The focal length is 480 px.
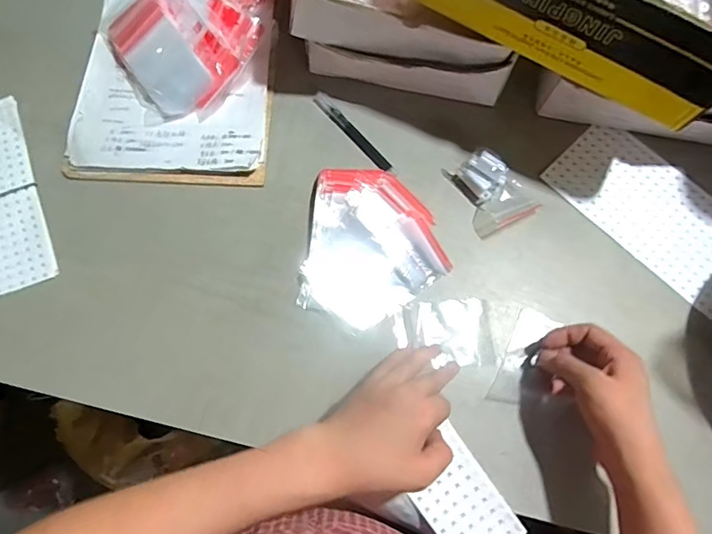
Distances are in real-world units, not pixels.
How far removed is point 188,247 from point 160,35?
0.240 m

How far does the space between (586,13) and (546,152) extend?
0.178 m

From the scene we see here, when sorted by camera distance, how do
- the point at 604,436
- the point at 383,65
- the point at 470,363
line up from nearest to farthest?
1. the point at 604,436
2. the point at 470,363
3. the point at 383,65

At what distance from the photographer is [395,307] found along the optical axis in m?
0.490

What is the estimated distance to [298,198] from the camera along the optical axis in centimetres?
52.2

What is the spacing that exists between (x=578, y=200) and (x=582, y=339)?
17.9cm

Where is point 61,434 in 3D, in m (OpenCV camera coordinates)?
(-0.663, 0.377, 1.065)

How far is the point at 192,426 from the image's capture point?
1.493ft

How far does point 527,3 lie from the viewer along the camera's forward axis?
422 mm

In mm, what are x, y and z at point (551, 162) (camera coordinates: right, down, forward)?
(226, -121, 561)

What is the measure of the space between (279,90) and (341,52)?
0.285 feet

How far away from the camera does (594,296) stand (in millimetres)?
509

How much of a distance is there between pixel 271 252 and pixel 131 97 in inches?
9.54

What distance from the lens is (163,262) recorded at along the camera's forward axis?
0.511 metres

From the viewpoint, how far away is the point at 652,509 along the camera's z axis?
0.354 meters

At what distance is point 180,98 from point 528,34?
14.40 inches

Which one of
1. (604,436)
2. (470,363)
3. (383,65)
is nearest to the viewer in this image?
(604,436)

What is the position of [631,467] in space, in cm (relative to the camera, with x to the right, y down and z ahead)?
(21.0, 15.3, 36.6)

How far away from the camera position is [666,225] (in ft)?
1.767

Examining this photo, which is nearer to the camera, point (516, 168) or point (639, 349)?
point (639, 349)

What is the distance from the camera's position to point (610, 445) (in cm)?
38.0

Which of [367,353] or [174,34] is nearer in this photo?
[367,353]

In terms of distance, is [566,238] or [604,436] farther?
[566,238]
